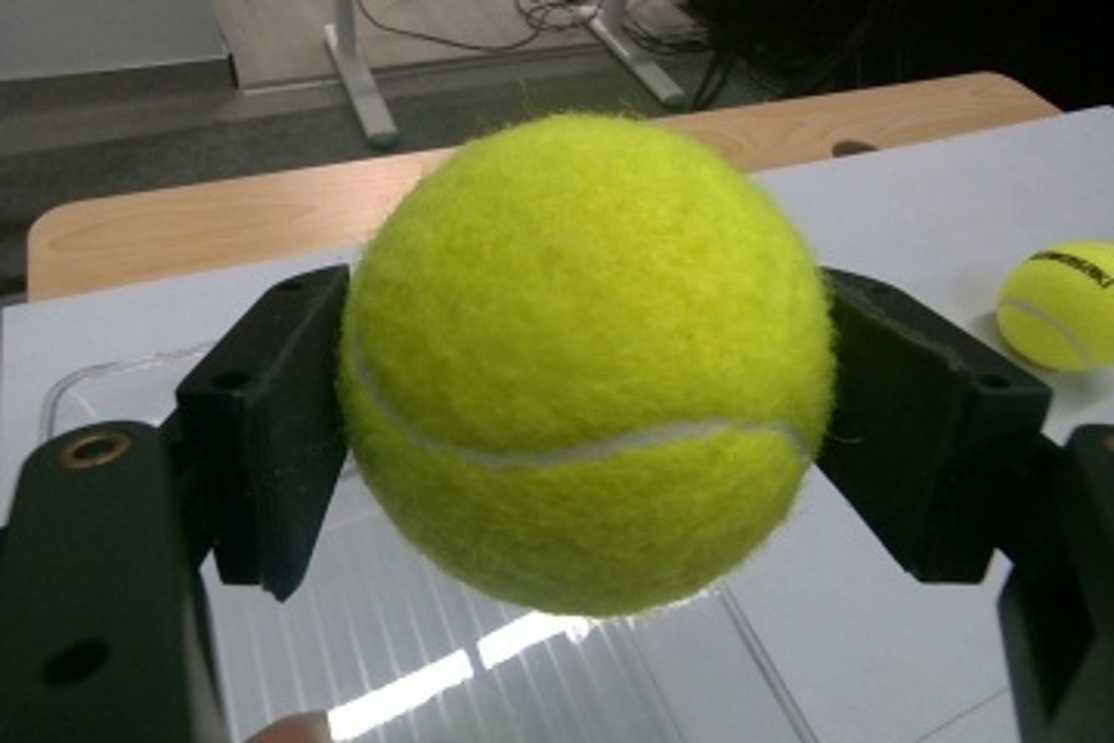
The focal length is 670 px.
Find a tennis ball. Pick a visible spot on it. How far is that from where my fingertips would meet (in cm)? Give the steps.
Where the fingertips would meet: at (561, 342), depth ≈ 10.8 cm
Tennis ball: at (1081, 301), depth ≈ 31.9 cm
Ahead = object depth - fingertip depth = 31.9 - 10.8 = 21.1 cm
Right of the fingertips ≈ 25.8 cm
Down from the fingertips ≈ -2.9 cm
Straight-line distance = √(ahead² + right² + down²) = √(21.1² + 25.8² + (-2.9)²) = 33.5 cm
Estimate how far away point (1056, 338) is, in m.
0.330
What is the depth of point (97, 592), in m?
0.056
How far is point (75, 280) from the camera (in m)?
0.344
